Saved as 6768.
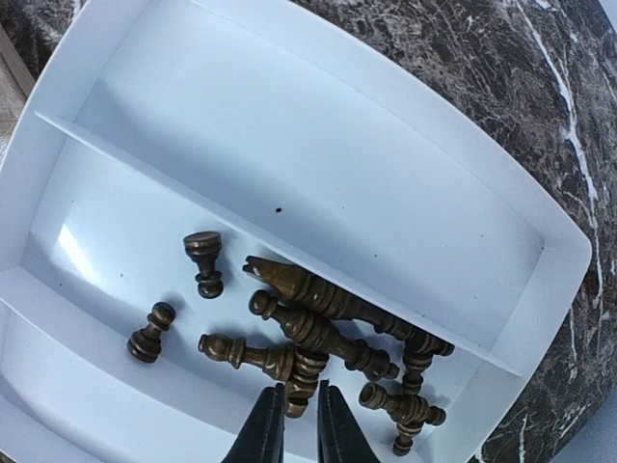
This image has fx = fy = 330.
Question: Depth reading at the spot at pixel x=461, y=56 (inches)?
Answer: 5.7 inches.

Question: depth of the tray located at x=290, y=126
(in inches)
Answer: 5.5 inches.

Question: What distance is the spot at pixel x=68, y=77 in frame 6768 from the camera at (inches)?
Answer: 4.1 inches.

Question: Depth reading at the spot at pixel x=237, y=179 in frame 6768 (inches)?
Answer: 5.5 inches.

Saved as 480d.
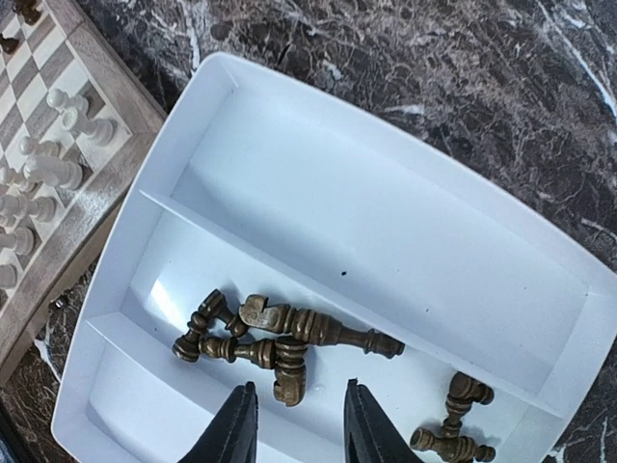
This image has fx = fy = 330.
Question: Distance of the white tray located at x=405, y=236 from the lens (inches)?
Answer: 6.6 inches.

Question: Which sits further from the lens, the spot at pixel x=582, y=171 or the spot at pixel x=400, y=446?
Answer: The spot at pixel x=582, y=171.

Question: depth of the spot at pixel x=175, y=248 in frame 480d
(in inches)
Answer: 7.1 inches.

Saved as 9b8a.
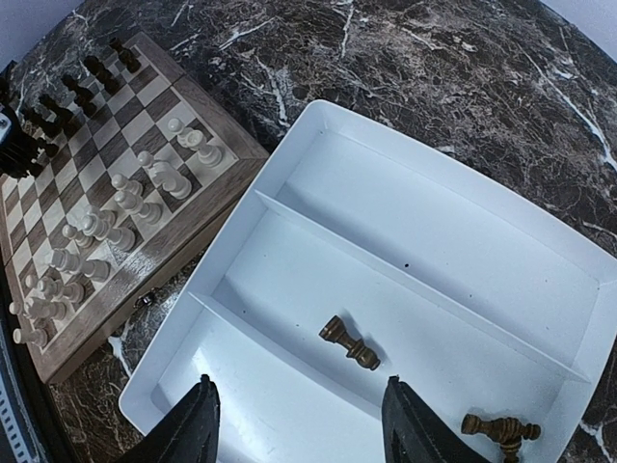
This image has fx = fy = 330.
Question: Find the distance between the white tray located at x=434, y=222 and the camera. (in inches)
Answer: 8.6 inches.

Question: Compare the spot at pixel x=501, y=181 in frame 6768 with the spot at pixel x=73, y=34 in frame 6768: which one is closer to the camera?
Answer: The spot at pixel x=73, y=34 in frame 6768.

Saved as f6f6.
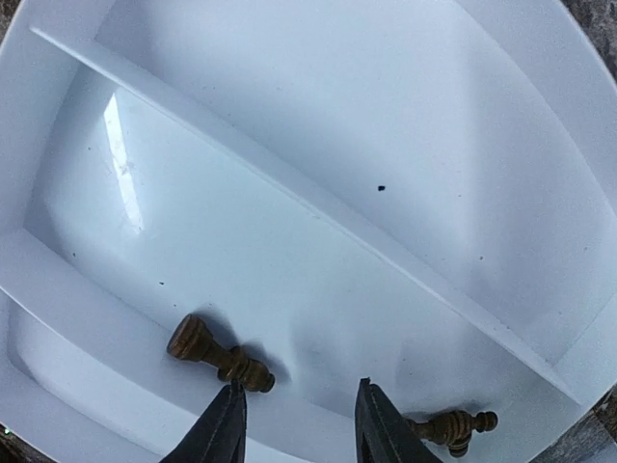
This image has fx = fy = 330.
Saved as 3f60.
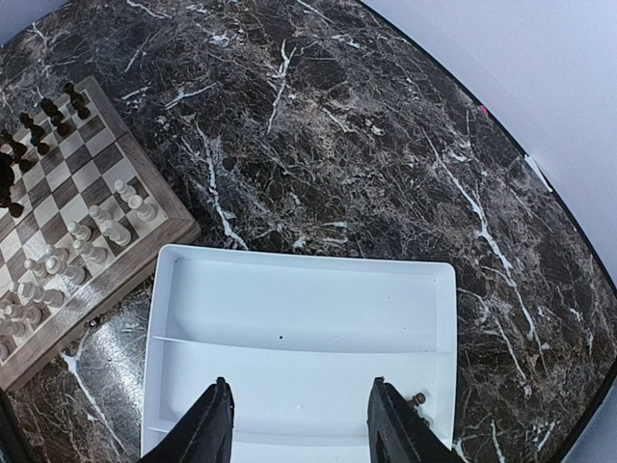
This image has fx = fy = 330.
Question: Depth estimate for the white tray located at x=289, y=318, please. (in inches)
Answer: 11.4 inches.

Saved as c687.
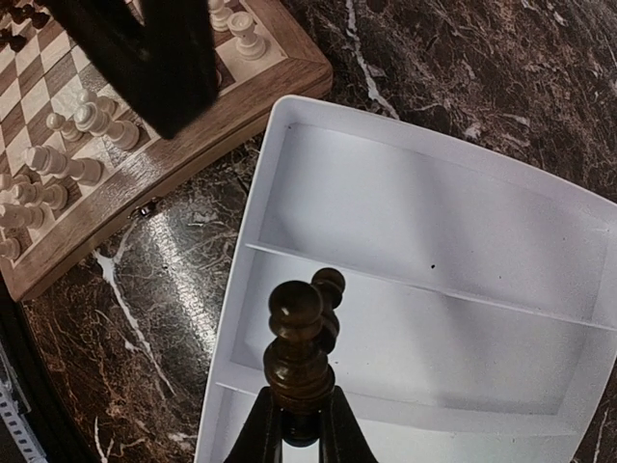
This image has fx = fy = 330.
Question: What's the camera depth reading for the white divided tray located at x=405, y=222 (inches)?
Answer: 7.5 inches.

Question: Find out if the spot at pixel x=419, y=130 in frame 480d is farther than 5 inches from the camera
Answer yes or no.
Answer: Yes.

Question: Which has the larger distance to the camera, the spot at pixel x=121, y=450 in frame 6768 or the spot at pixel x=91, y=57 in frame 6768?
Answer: The spot at pixel x=121, y=450 in frame 6768.

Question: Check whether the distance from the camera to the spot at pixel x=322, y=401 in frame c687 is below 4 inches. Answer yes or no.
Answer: Yes.

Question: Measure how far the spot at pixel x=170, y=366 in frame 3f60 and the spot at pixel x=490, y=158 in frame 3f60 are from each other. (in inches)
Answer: 17.0 inches.

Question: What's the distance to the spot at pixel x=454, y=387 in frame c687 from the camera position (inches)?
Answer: 7.3 inches.

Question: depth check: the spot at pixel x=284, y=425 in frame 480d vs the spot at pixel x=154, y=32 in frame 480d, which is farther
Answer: The spot at pixel x=154, y=32 in frame 480d.

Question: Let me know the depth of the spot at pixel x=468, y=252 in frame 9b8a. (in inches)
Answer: 8.1 inches.

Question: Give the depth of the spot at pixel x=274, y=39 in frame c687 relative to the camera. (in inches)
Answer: 6.9 inches.

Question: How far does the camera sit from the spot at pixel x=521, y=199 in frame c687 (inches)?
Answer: 7.3 inches.

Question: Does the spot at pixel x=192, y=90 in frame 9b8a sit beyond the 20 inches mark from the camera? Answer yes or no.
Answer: No.

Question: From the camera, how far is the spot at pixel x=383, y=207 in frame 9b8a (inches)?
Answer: 9.0 inches.

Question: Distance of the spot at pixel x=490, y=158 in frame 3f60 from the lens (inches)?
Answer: 14.5 inches.

